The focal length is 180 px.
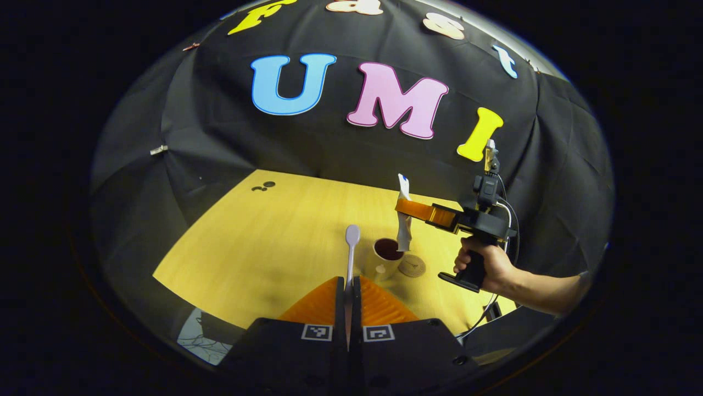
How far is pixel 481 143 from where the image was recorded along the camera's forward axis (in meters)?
0.622

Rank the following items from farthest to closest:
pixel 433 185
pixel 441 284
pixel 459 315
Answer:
pixel 433 185 > pixel 441 284 > pixel 459 315

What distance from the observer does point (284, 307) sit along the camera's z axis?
287 millimetres

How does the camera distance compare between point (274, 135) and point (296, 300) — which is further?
point (274, 135)

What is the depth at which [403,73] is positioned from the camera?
46.4 centimetres

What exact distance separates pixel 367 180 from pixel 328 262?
489 millimetres

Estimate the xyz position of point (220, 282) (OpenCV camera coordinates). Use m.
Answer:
(-0.303, 0.212, 0.282)

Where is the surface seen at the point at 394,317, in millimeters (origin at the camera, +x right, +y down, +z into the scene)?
(26, 77, 81)

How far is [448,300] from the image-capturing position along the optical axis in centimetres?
34.5

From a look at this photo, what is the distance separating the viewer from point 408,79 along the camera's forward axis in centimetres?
48.0

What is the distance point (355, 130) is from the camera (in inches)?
25.16

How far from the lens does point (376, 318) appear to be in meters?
0.081

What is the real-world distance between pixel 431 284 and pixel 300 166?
73.2 centimetres

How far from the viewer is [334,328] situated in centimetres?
6.9

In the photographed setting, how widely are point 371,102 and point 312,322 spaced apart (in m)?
0.700

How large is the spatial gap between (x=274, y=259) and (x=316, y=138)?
1.750 feet

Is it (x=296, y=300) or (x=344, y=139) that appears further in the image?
(x=344, y=139)
